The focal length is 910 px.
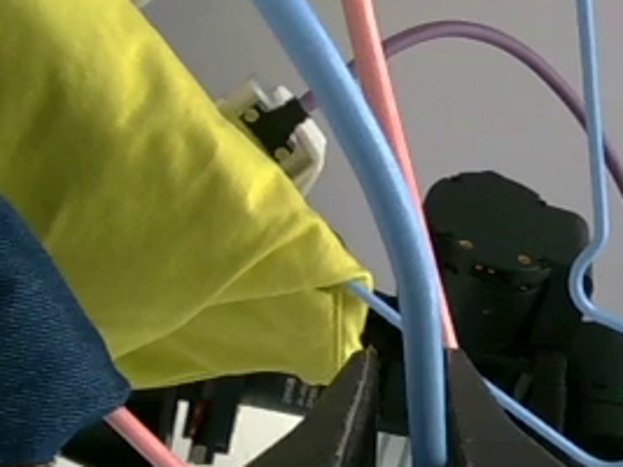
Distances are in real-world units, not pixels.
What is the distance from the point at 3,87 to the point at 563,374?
0.23 meters

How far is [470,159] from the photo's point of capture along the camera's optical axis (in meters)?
0.72

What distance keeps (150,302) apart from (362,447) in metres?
0.19

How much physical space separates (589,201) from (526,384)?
0.39 meters

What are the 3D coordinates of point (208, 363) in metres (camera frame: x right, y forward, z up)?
(-0.035, 0.323, -0.046)

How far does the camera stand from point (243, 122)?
36.1 centimetres

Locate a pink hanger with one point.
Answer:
(372,85)

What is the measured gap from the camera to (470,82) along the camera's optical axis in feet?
2.26

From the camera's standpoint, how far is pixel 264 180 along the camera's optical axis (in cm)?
27.0

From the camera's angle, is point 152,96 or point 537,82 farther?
point 537,82

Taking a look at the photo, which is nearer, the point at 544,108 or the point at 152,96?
the point at 152,96

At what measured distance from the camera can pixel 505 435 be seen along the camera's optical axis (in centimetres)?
10.3

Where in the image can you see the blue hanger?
(360, 157)

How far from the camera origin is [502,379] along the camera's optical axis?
355 millimetres

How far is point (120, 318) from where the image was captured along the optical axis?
0.29m

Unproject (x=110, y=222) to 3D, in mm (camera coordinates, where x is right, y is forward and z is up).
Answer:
(-56, 267, 3)

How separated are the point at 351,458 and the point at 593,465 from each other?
0.27 m

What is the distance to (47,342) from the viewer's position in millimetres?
179

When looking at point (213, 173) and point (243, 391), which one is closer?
point (213, 173)
